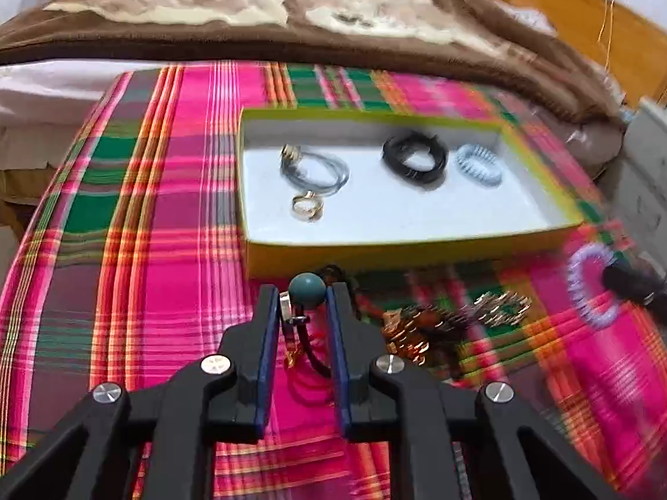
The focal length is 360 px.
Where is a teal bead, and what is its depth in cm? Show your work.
Location: (307, 289)
Opposite edges: (306, 273), (306, 308)
Span in pixels = 308 - 273 = 35 px
Actual span ≈ 1.3 cm
Distance from the camera = focal length * actual span / span in pixels = 360 * 1.3 / 35 = 13.4 cm
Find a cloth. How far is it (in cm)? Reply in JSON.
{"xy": [125, 284], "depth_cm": 19.3}
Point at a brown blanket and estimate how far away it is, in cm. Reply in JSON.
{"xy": [424, 20], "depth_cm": 109.7}
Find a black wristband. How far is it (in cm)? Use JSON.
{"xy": [398, 149], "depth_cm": 31.5}
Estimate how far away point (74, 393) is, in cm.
13.9
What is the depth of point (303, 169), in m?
0.289
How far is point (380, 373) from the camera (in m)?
0.074
